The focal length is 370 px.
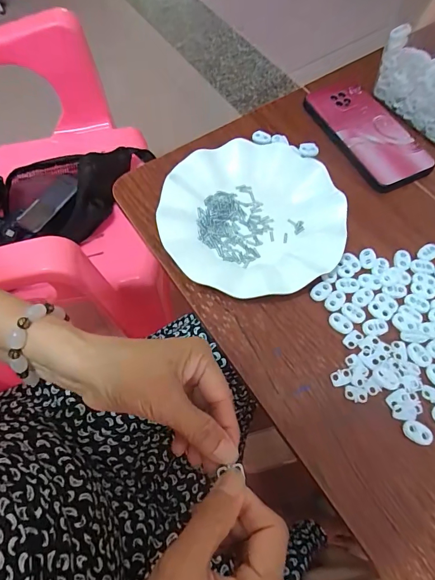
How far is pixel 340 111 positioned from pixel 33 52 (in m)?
0.560

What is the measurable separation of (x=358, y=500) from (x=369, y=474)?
0.85 inches

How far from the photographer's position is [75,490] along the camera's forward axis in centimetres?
34.5

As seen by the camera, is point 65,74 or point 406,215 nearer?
point 406,215

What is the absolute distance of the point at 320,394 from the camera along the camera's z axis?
0.323 meters

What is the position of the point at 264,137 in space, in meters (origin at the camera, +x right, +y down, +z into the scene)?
(0.057, -0.184, 0.448)

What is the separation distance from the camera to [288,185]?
0.408m

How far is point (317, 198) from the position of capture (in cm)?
39.3

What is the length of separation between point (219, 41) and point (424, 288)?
147.9 centimetres

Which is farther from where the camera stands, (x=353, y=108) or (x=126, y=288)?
(x=126, y=288)

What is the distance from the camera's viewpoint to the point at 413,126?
458 mm

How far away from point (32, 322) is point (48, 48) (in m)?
0.642

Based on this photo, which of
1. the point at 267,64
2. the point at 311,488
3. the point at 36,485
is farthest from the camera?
the point at 267,64

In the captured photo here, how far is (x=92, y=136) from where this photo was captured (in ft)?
2.485

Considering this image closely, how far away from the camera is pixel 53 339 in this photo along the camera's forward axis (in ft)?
0.819

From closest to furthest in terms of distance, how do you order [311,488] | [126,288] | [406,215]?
[406,215], [126,288], [311,488]

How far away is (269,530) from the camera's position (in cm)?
22.1

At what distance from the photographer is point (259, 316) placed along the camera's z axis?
0.354 metres

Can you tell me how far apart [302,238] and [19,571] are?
345 mm

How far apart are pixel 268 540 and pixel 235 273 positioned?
0.217 m

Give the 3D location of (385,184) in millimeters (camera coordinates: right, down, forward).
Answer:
(187, -118, 414)

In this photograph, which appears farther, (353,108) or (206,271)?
(353,108)

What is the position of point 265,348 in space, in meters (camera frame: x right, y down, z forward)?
(0.044, 0.055, 0.344)
